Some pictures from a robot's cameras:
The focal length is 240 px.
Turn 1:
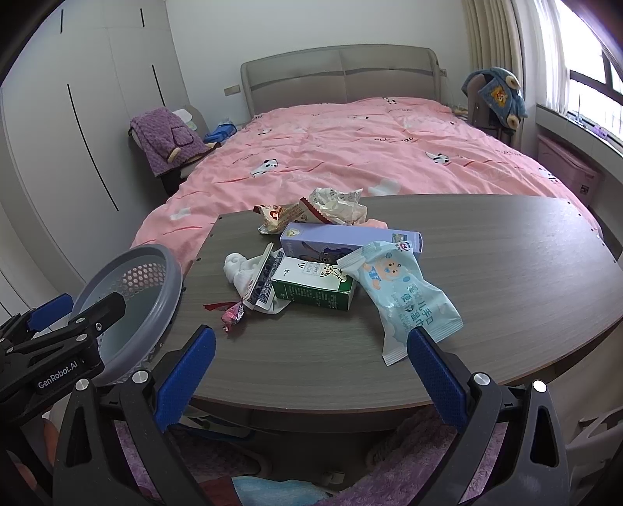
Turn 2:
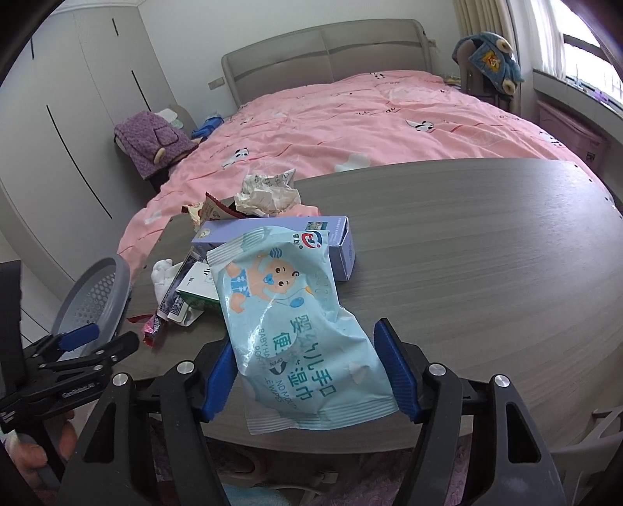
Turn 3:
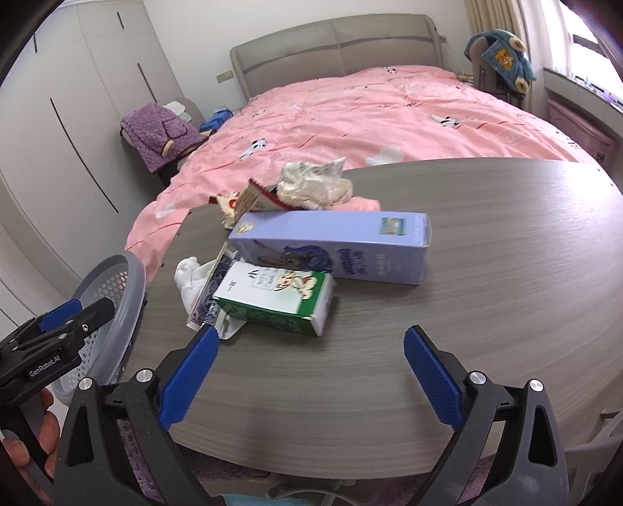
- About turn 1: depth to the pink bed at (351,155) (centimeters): 67.9
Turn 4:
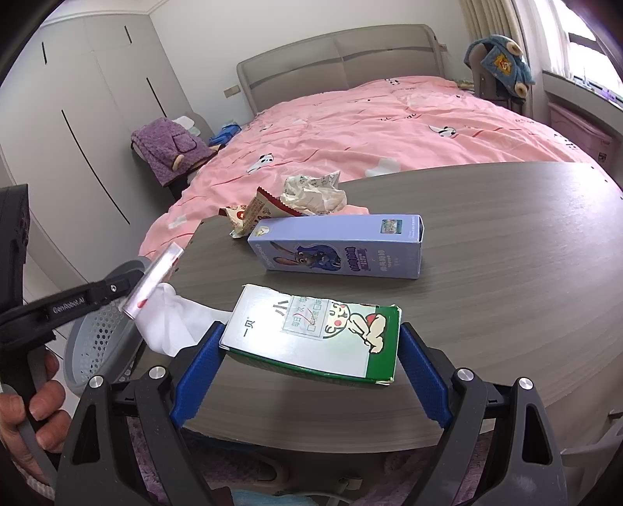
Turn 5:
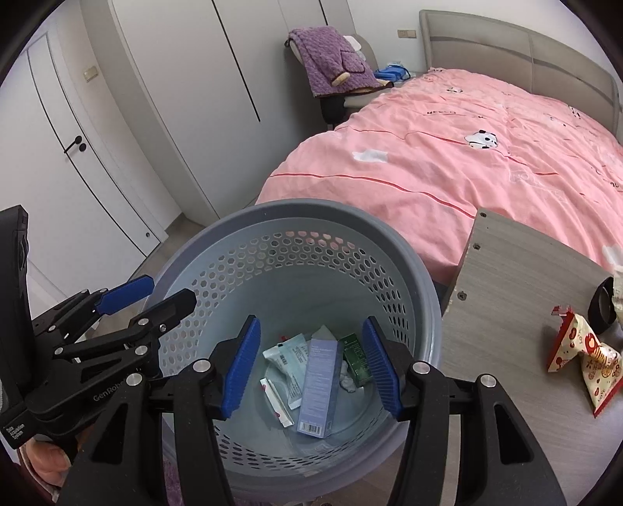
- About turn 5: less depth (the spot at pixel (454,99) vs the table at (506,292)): table at (506,292)
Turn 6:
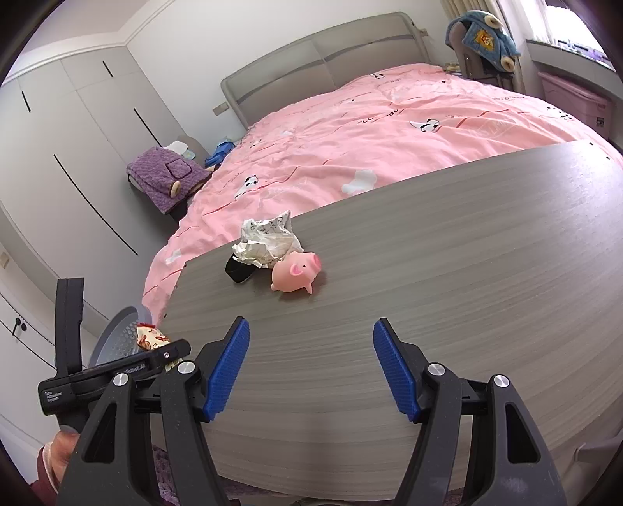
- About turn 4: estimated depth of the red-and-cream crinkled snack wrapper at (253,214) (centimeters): 23.6
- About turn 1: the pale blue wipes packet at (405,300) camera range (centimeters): 17.9
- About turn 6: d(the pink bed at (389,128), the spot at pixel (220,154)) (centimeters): 162.9
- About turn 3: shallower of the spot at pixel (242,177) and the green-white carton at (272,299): green-white carton at (272,299)
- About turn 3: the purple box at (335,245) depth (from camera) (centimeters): 15.8
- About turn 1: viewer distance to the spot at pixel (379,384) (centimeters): 17.4
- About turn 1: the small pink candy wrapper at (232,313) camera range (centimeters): 23.0
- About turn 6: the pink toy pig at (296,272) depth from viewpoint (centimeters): 20.7
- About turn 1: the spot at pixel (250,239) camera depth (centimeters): 34.5
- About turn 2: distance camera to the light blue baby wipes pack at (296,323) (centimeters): 9.5
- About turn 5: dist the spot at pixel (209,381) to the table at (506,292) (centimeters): 21.1
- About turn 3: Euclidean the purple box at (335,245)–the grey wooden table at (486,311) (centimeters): 11.9
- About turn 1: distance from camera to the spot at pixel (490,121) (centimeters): 121.9
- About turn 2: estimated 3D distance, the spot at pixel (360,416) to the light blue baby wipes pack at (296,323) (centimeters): 4.9
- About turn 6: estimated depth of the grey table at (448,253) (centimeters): 18.2
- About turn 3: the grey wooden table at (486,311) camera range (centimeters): 13.2
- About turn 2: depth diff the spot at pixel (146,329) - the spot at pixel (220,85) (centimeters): -158.3
